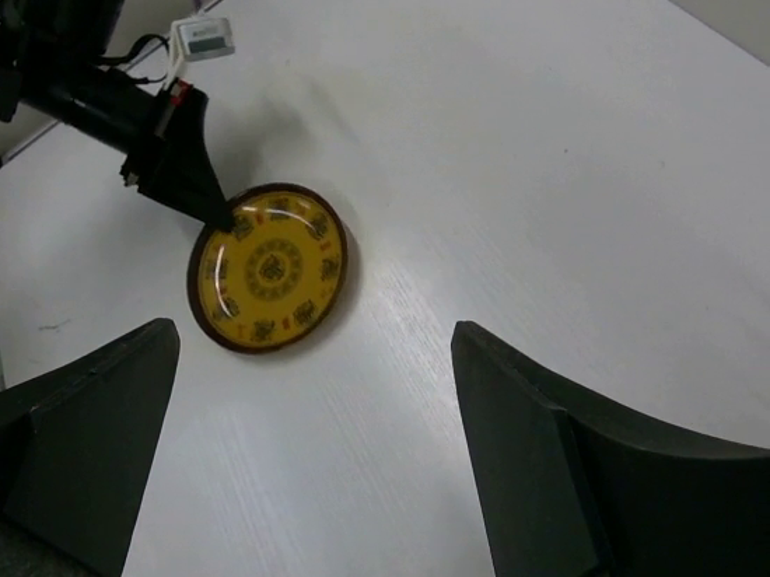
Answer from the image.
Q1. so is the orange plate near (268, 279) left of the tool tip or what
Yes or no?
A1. yes

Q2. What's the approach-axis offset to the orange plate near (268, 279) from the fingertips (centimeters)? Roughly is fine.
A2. Roughly 21 centimeters.

